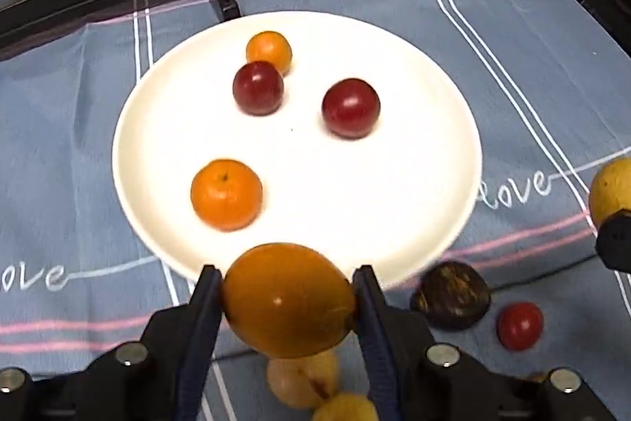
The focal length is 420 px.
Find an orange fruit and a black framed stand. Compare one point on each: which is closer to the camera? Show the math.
Orange fruit: pixel (226, 192), depth ≈ 24.5 cm
Black framed stand: pixel (44, 16), depth ≈ 36.1 cm
Comparison: 24.5 < 36.1
Answer: orange fruit
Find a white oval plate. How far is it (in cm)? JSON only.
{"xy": [389, 198], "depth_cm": 28.0}
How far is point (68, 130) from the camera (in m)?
0.312
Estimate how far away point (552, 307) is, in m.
0.233
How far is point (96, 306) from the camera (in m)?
0.240
